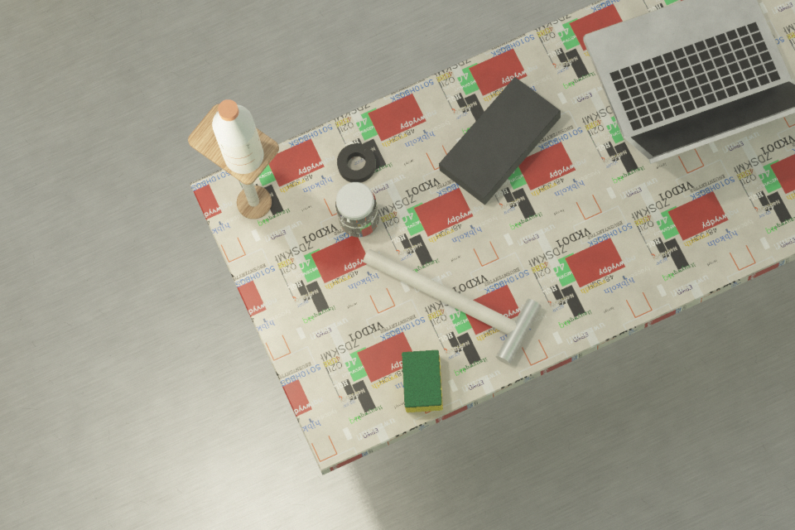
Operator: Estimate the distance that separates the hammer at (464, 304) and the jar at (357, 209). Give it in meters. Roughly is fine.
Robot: about 0.2m
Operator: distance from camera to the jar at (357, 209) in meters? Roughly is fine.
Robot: about 4.1m
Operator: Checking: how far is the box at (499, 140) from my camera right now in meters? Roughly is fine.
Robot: about 4.2m
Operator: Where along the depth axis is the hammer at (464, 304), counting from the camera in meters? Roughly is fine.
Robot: about 4.1m
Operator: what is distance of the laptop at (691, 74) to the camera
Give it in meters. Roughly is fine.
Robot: about 4.2m
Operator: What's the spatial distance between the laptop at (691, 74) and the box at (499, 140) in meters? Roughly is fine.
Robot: about 0.3m
